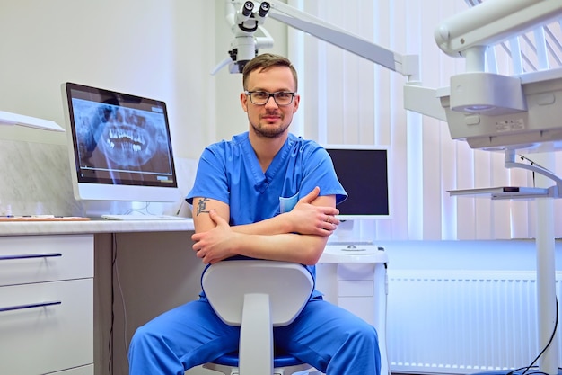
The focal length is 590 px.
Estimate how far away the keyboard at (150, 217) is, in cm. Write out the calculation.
Edges: (101, 217), (185, 217)
Real span ≈ 29.9 cm
Span in pixels = 185 − 101 = 84 px
Depth = focal length × real span / span in pixels = 590 × 29.9 / 84 = 210.0 cm
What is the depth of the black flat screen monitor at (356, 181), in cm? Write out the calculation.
Edges: (356, 145), (356, 219)
Real span ≈ 32.7 cm
Span in pixels = 219 − 145 = 74 px
Depth = focal length × real span / span in pixels = 590 × 32.7 / 74 = 260.7 cm
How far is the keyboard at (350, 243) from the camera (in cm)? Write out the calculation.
Edges: (327, 243), (372, 243)
Real span ≈ 19.3 cm
Span in pixels = 372 − 327 = 45 px
Depth = focal length × real span / span in pixels = 590 × 19.3 / 45 = 253.0 cm
